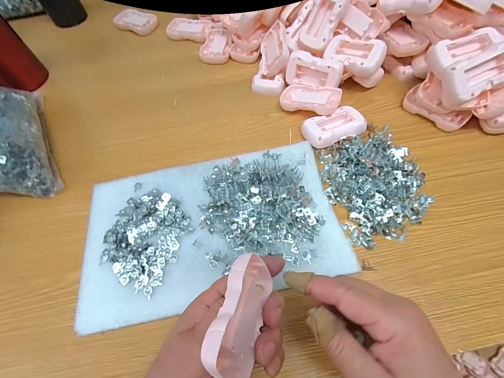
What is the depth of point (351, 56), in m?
0.390
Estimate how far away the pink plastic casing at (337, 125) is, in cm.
38.4
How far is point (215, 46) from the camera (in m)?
0.502
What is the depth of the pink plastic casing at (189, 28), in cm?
53.6
